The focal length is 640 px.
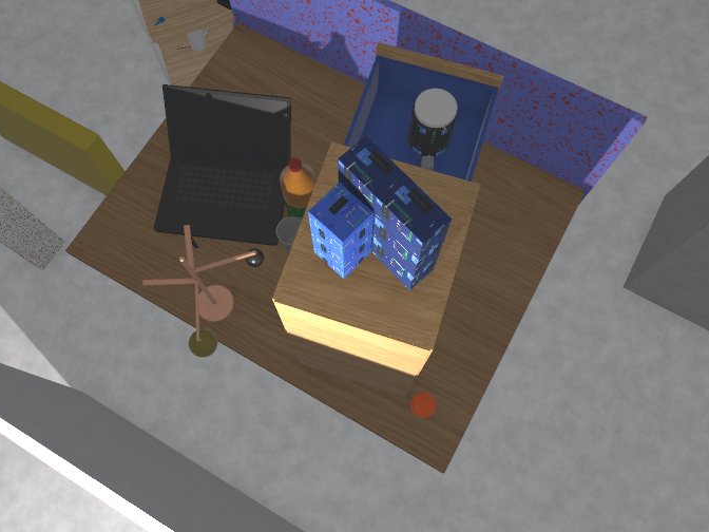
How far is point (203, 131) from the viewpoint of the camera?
176.9cm

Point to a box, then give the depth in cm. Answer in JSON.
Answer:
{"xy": [341, 229], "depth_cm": 94.0}

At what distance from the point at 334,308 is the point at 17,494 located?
1.70 m

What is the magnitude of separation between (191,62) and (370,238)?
1.99 meters

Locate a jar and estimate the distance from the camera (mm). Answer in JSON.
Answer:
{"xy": [432, 121], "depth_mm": 1220}

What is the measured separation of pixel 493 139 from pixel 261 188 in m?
0.67

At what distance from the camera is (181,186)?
1797mm

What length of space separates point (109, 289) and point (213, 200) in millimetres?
858

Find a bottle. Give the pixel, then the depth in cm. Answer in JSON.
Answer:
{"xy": [296, 187], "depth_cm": 153.2}

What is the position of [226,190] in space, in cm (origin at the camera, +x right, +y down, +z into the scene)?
(-36.0, -21.2, 179.4)

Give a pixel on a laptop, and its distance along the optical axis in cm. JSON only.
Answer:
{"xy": [225, 164], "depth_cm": 182.1}

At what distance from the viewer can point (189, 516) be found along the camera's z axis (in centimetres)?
122.9

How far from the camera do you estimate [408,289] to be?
1.09 m

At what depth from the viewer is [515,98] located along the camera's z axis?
63.98 inches

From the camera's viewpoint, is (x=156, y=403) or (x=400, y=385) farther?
(x=156, y=403)

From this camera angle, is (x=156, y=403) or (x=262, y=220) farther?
(x=156, y=403)

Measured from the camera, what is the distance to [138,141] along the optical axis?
260.5 cm

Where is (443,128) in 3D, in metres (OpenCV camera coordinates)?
(0.171, -0.265, 1.235)

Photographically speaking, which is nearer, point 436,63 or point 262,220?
point 436,63

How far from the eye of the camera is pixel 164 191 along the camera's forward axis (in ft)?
5.88

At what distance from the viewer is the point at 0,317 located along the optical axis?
236.5 cm
